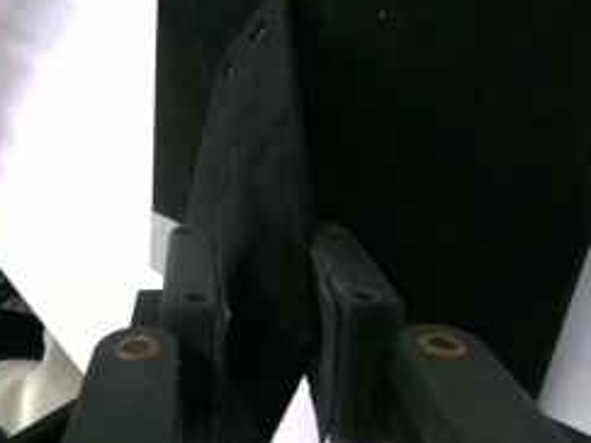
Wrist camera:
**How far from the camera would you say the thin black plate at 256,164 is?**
About 122 millimetres from the camera.

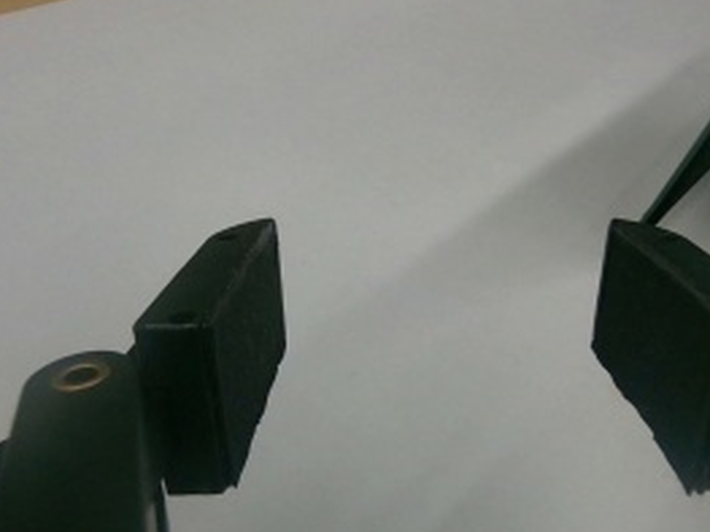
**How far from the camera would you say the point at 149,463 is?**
About 66 millimetres from the camera.

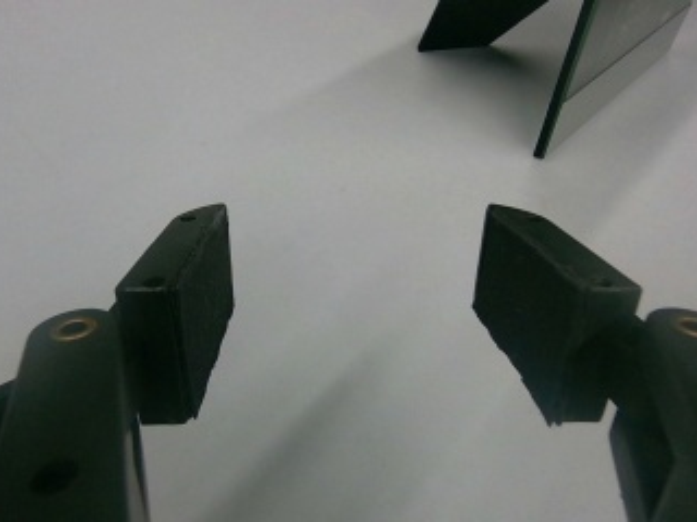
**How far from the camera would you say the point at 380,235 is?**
About 188 millimetres from the camera.

